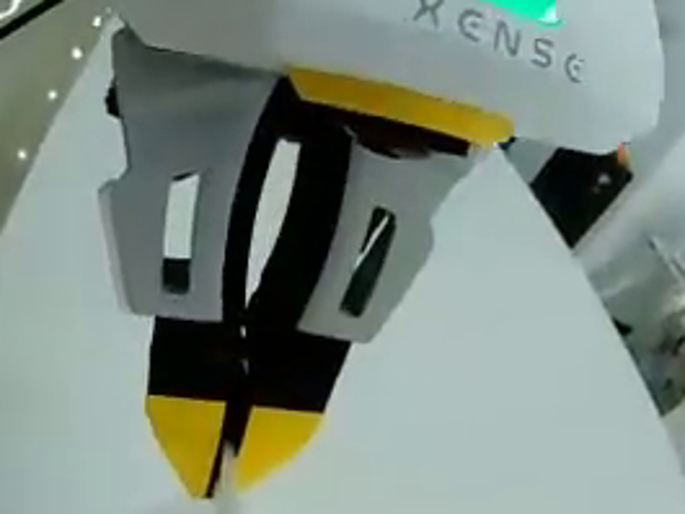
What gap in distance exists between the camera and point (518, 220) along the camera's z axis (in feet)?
4.152

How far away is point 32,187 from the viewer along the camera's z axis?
1.665 feet

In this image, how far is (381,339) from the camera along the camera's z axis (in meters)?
0.651

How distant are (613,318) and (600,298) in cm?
21.7

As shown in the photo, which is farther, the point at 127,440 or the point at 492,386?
the point at 492,386

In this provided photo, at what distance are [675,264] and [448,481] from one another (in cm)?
236.2

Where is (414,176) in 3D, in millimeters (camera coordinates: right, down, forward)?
(17, -18, 124)

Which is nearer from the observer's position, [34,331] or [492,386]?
[34,331]

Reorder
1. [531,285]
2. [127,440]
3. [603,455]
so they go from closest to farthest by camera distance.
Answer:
[127,440]
[603,455]
[531,285]

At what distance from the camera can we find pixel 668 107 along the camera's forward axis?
240.1cm

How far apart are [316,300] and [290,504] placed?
35.7 cm

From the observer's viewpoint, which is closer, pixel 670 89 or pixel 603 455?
pixel 603 455

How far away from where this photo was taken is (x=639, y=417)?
0.929 meters

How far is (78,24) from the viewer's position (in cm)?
300.7

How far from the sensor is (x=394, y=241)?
0.129m

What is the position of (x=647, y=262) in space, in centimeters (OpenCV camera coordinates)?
(170.4, 2.1, 269.4)

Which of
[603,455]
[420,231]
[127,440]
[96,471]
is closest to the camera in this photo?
[420,231]

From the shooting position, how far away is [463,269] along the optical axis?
0.910 meters

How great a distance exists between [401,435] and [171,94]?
1.684ft

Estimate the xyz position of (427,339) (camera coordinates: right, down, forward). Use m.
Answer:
(0.113, 0.107, 0.707)

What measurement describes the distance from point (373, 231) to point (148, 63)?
6.4cm

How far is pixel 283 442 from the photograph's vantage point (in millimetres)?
144

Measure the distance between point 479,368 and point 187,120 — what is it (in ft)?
2.255
